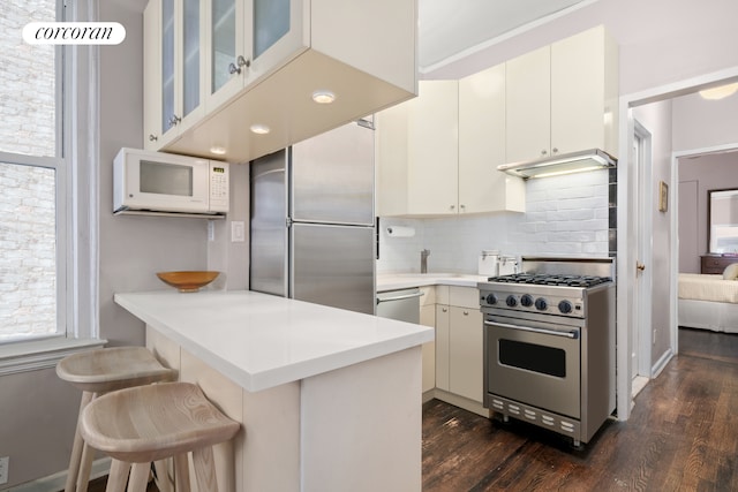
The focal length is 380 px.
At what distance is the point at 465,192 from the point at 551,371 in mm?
1442

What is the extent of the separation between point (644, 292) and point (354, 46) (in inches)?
136

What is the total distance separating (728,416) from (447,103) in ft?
9.81

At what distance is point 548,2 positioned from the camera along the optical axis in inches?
111

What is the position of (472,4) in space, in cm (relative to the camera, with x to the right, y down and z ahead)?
(75, -177, 280)

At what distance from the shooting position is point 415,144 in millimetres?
3207

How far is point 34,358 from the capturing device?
5.84 feet

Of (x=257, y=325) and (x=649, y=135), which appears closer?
(x=257, y=325)

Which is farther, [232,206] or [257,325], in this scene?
[232,206]

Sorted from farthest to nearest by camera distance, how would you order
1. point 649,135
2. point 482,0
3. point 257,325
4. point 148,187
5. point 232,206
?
point 649,135
point 482,0
point 232,206
point 148,187
point 257,325

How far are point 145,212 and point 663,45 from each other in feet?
10.7

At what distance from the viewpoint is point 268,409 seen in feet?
3.17

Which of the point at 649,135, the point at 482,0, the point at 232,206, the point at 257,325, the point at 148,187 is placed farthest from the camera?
the point at 649,135

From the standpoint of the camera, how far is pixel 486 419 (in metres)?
2.62

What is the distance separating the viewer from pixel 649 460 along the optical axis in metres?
2.10

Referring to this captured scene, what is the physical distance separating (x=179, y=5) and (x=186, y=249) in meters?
1.22

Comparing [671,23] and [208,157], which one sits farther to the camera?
[671,23]

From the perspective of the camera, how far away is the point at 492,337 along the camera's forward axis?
2543 millimetres

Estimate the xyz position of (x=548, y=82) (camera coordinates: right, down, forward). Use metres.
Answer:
(1.23, -1.12, 2.62)

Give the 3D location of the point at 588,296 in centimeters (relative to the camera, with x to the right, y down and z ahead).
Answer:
(126, 29, 220)

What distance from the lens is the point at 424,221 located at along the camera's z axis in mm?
3705

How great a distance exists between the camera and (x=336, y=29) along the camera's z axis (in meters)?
1.02

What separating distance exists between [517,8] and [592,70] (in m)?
0.86
